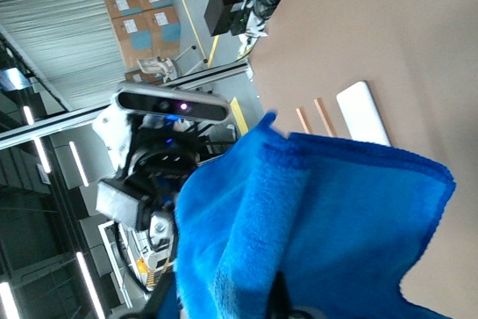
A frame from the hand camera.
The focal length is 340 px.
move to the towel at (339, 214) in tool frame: Right 5 cm, up 4 cm, back 1 cm
